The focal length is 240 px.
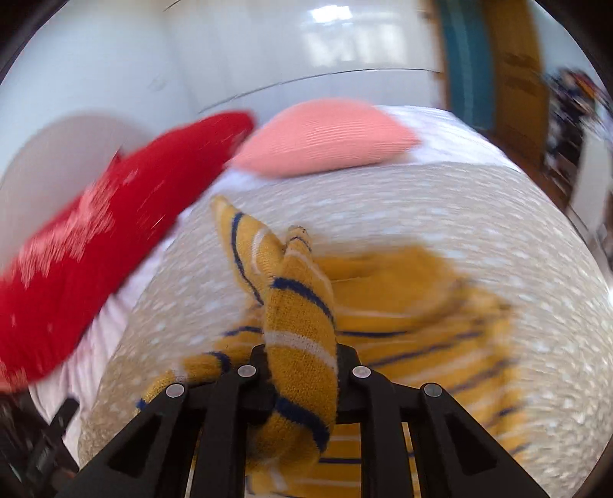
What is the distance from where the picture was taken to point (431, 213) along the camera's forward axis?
33.5cm

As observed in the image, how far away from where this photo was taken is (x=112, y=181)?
37.9 cm

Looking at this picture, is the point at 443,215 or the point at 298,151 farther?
the point at 298,151

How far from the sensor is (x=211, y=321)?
0.962 feet

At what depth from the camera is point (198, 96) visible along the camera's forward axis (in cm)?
142.4

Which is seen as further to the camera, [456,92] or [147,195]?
[456,92]

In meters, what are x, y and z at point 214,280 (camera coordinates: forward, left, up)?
(0.348, 0.137, -0.023)

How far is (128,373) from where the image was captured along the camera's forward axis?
0.792ft

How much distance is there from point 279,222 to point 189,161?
359 millimetres

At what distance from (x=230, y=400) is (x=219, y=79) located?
6.724 ft

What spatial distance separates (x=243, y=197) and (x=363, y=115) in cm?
31.6

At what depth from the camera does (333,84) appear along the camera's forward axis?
133.5cm

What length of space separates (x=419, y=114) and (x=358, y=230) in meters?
0.786

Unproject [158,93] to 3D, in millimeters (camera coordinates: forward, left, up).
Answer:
(1122, 1040, 1234)

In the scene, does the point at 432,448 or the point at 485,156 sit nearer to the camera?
the point at 432,448

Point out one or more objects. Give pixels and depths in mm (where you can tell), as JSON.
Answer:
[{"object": "yellow striped sweater", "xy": [303, 345]}, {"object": "beige dotted quilt", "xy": [441, 199], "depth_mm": 351}]

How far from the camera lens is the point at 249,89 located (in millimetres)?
1409

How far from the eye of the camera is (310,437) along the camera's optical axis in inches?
2.52
